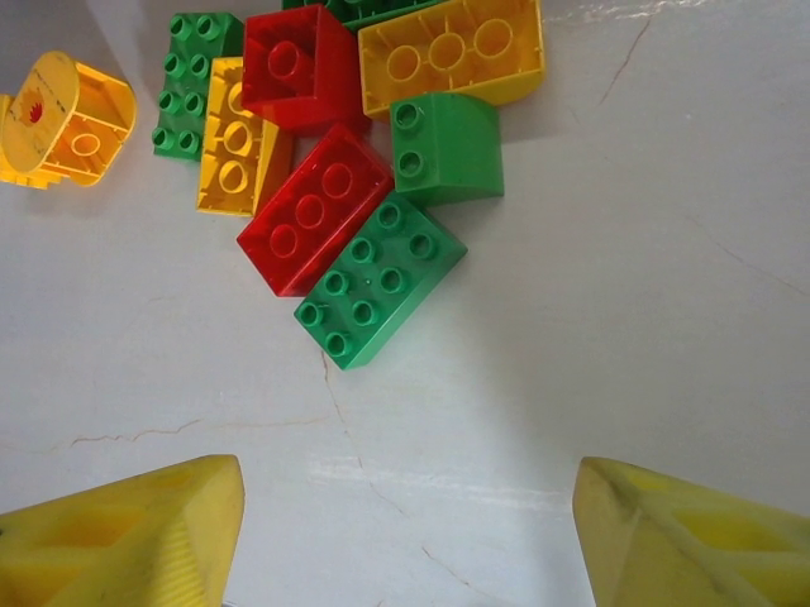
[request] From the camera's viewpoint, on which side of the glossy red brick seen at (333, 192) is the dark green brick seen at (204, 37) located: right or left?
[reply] Left
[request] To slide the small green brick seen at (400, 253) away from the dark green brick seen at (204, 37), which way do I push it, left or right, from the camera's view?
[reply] Right
